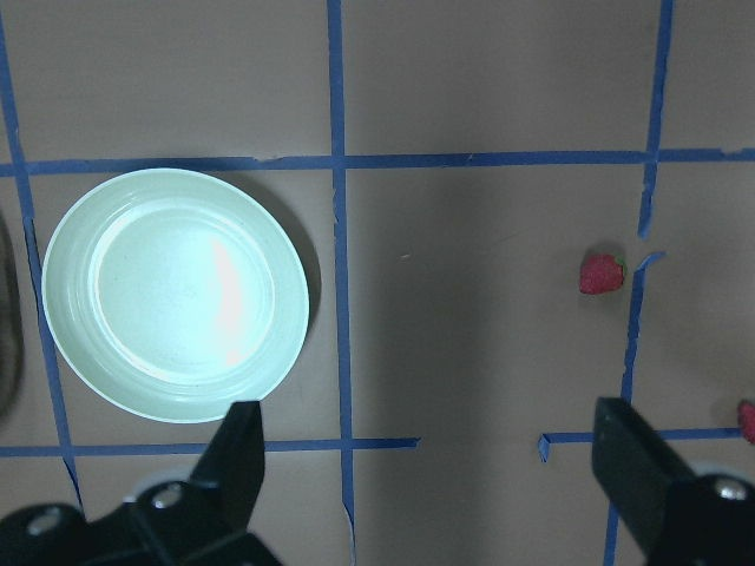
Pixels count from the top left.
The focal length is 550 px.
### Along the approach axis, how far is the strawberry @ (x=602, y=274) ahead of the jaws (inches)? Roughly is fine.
approx. 10 inches

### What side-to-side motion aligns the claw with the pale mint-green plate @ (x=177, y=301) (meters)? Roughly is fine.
0.18 meters left

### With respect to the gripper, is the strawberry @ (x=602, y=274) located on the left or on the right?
right

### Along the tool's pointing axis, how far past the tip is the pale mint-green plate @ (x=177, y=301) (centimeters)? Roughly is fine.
approx. 27 centimeters

